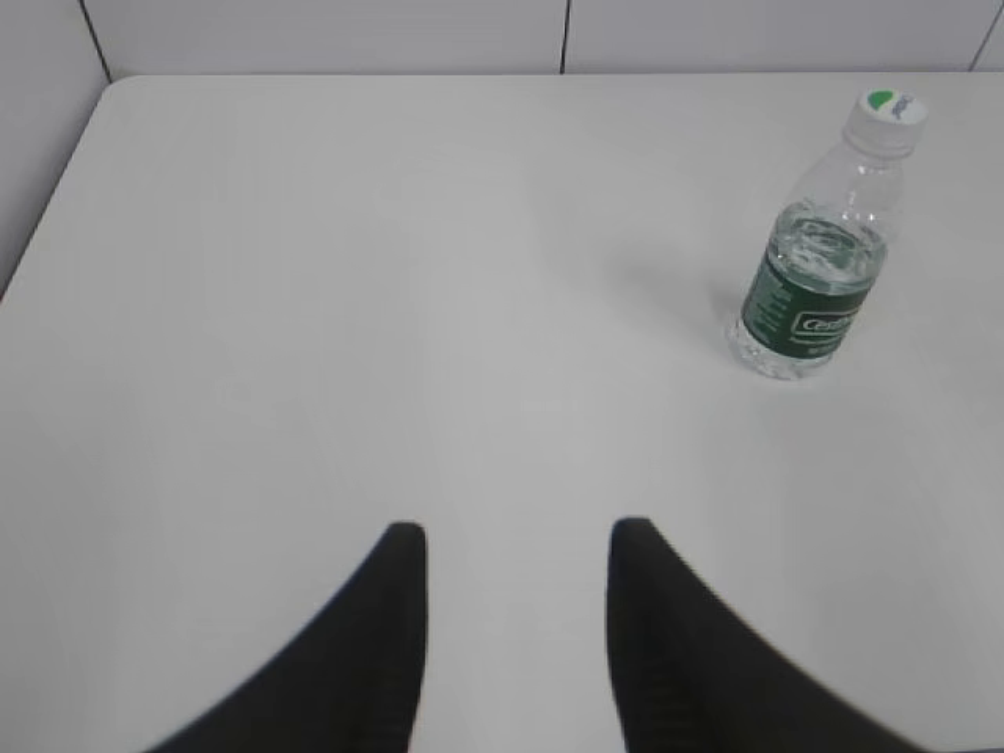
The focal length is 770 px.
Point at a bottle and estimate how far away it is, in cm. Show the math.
Location: (838, 223)
Endpoints: (763, 374), (903, 95)
Span in the image = √((903 − 763)² + (374 − 95)²) = 312 px
Physical span ≈ 16.8 cm
Depth = focal length × physical span / span in the image = 770 × 16.8 / 312 = 41.5 cm
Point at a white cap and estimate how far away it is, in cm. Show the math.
Location: (887, 118)
Endpoints: (874, 156), (895, 92)
Span in the image = √((895 − 874)² + (156 − 92)²) = 67 px
Physical span ≈ 3.4 cm
Depth = focal length × physical span / span in the image = 770 × 3.4 / 67 = 39.1 cm
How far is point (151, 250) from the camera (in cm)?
55.2
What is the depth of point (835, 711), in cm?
7.0
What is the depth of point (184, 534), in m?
0.402
